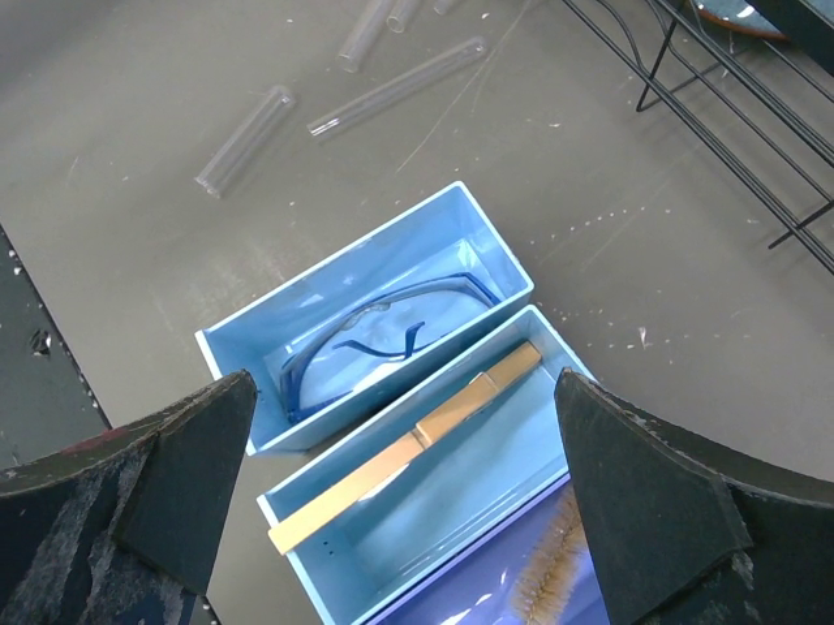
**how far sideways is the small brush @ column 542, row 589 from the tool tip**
About 2.5 inches to the right.

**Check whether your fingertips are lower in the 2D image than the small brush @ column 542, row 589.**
No.

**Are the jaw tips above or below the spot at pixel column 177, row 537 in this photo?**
In the photo, the jaw tips are above the spot at pixel column 177, row 537.

